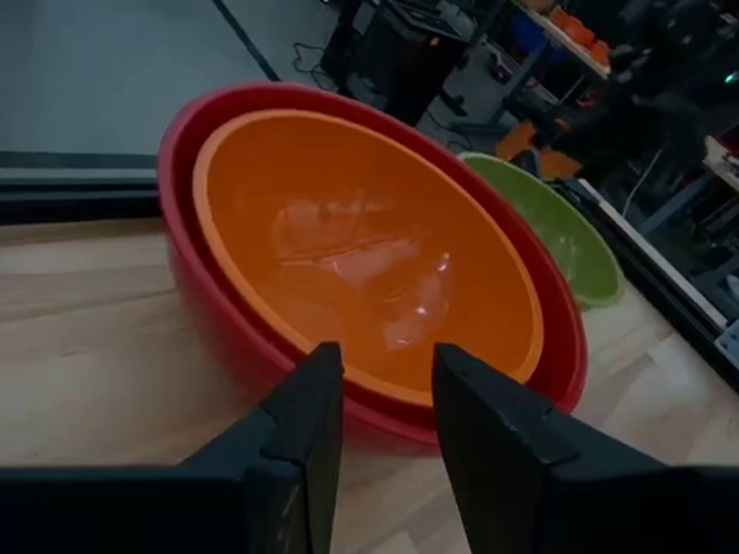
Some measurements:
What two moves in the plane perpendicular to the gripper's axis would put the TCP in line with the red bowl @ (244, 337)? It's 1.9 inches left and 0.9 inches down.
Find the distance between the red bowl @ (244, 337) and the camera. Depth: 6.9 inches.
